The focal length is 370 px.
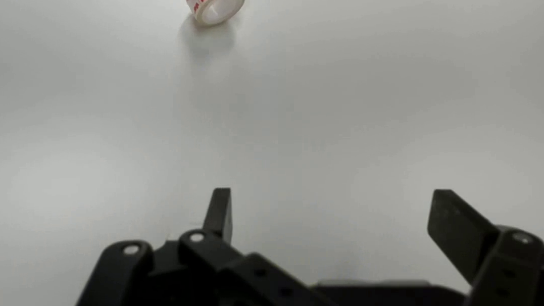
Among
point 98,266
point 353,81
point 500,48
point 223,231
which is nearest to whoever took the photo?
point 98,266

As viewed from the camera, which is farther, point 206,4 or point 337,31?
point 337,31

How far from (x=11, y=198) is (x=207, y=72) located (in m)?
0.16

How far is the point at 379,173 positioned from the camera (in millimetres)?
336

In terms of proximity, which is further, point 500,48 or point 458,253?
point 500,48

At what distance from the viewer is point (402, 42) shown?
404 millimetres

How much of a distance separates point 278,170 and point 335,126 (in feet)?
0.24

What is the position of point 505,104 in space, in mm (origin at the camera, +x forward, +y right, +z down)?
(442, 274, -56)

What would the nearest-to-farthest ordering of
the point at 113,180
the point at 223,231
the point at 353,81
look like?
the point at 223,231 < the point at 113,180 < the point at 353,81

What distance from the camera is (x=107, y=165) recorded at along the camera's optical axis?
0.815 ft

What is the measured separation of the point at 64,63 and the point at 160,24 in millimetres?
79

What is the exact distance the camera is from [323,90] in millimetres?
341

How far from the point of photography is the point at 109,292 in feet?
0.29

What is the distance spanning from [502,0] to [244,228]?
0.48 metres

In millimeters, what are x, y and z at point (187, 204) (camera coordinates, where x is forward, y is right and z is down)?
(261, -60, 36)

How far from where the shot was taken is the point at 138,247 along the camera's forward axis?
0.354 ft

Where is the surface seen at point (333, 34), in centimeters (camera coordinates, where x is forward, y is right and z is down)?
(36.7, 6.0, -11.6)

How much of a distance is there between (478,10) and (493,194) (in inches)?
9.65

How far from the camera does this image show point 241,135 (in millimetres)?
294

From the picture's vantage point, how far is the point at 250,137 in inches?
11.69

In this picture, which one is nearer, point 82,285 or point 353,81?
point 82,285

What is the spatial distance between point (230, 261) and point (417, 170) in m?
0.30

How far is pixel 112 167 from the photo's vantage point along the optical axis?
0.25 meters
